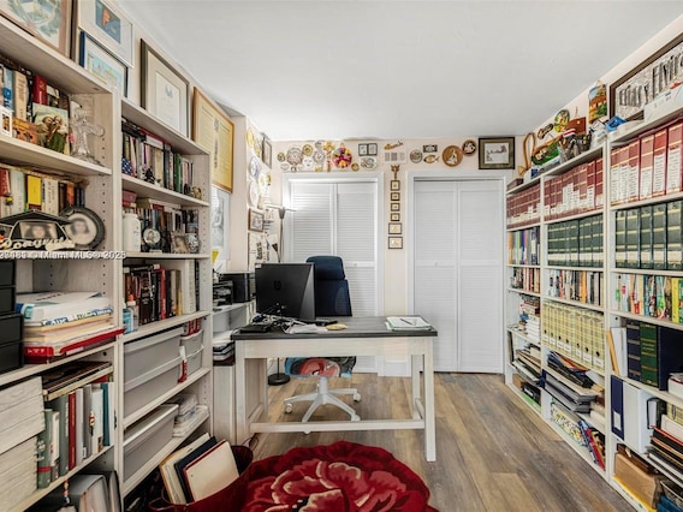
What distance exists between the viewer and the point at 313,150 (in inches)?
149

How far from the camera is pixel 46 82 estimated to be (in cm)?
125

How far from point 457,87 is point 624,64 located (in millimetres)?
1057

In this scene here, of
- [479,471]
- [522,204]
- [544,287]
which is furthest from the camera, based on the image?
[522,204]

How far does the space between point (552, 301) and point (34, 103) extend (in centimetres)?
316

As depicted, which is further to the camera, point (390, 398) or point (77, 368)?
point (390, 398)

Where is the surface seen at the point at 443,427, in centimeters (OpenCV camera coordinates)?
(79, 131, 255)

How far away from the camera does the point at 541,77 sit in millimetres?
2370

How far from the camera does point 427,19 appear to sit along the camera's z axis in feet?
5.91

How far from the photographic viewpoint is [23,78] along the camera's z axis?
3.76ft

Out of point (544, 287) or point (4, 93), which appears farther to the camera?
point (544, 287)

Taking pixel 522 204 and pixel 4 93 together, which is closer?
pixel 4 93

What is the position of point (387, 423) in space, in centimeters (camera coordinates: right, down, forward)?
(31, 110, 220)

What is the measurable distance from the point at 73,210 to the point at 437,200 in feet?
10.7

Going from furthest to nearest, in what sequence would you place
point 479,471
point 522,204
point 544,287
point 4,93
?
point 522,204
point 544,287
point 479,471
point 4,93

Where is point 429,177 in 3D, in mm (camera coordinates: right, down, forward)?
(991, -873, 3701)

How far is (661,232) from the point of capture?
155 cm

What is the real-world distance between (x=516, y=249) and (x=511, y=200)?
54 centimetres

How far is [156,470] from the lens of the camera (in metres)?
1.71

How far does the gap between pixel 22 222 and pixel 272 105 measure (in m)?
2.23

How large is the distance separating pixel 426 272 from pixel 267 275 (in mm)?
2054

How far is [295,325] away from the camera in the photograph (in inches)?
90.1

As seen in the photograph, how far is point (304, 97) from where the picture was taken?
2768 millimetres
